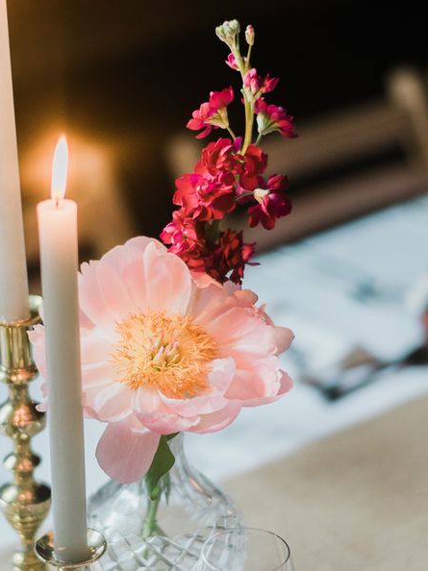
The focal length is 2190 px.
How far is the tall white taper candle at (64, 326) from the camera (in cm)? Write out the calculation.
Edges: (56, 143), (73, 567)
True size: about 23.9 cm
Apparent size = sqrt((73 - 56)^2 + (567 - 143)^2) = 424 px
Depth = focal length * true size / apparent size = 2190 * 23.9 / 424 = 123.4 cm
